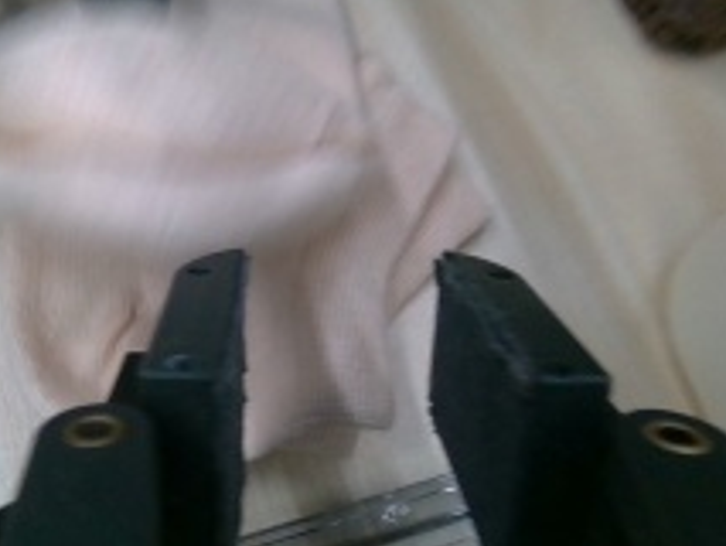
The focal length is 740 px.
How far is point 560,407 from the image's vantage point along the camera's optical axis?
7.1 centimetres

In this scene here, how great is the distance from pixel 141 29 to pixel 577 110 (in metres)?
0.11

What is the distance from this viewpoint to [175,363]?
71 millimetres

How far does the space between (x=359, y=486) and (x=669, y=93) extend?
0.384 feet

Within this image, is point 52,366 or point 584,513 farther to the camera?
point 52,366

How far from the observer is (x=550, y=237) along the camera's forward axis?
16.4cm

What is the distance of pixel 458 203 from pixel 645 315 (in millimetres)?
44

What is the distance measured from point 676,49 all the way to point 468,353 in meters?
0.14

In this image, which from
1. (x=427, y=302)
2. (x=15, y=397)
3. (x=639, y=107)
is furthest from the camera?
(x=639, y=107)

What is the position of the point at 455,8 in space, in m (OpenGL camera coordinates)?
(0.022, 0.064, -0.183)

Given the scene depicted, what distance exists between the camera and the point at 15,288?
0.462 ft

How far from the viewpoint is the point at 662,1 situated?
177mm

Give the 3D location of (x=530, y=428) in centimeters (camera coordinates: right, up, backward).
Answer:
(1.5, -1.4, -7.1)

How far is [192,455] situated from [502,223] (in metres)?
0.11

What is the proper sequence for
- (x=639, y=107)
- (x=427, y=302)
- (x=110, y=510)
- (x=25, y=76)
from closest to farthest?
(x=110, y=510), (x=25, y=76), (x=427, y=302), (x=639, y=107)

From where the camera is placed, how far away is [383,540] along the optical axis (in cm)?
13.5

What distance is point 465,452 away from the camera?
0.09m

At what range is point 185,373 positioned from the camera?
7.0cm

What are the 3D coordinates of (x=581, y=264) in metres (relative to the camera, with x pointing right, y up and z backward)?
(0.045, 0.002, -0.162)

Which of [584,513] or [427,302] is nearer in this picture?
[584,513]

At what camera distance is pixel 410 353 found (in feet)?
0.49

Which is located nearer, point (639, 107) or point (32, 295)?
point (32, 295)

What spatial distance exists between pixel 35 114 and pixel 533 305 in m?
0.07
